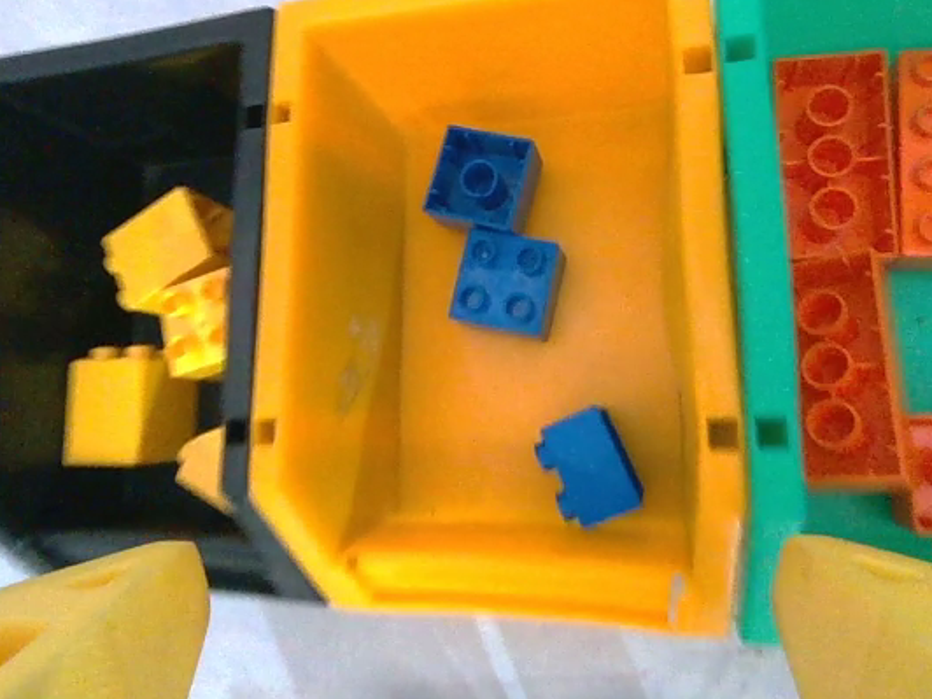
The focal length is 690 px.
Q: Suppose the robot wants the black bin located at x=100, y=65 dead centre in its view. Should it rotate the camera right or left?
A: left
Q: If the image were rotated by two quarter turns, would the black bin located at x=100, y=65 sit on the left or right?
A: right
